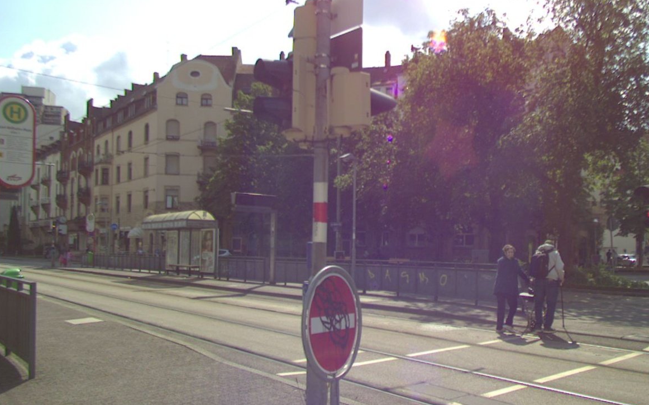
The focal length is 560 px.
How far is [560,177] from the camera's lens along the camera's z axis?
70.8 ft

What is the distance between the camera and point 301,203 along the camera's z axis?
3561 cm

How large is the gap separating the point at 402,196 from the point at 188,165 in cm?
3698

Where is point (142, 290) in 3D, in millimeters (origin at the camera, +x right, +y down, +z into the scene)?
(-6504, 3127, 20592)

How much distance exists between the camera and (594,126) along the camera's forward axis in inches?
644

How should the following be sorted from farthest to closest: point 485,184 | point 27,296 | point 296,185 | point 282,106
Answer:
point 296,185 > point 485,184 > point 27,296 > point 282,106

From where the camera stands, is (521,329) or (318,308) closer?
(521,329)

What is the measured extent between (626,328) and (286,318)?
263 inches

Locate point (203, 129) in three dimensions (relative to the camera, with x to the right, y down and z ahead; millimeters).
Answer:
(-12221, -7215, 58744)

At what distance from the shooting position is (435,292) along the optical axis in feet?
47.1

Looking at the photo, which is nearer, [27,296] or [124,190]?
[27,296]

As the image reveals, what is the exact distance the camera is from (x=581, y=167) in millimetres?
18604

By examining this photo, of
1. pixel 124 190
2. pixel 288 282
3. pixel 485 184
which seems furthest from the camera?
pixel 124 190

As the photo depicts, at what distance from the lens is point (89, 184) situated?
77203mm

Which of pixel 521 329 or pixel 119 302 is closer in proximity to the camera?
pixel 521 329

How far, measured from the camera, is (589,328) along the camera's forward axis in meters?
9.49

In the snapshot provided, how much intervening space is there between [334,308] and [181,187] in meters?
46.6

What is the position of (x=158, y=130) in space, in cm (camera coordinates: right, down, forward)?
(-1654, -698, 5824)

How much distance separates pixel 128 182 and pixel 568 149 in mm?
55136

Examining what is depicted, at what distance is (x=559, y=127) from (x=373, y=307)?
8.48m

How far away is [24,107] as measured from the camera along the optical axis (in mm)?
9229

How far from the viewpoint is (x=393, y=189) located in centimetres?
2723

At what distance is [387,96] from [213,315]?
9.60 m
